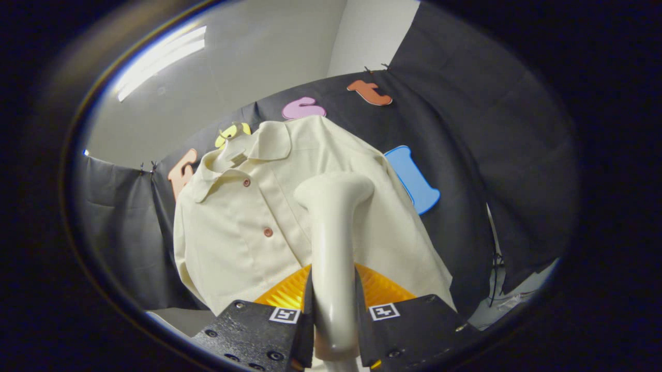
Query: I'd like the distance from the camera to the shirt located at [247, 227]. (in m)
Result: 0.218 m
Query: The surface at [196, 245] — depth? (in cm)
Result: 20.5 cm
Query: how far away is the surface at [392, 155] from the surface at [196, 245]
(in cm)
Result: 66.1 cm
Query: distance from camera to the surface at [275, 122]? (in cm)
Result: 31.1 cm
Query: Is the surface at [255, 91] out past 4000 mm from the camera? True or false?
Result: false
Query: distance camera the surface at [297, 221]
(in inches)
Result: 8.8 in
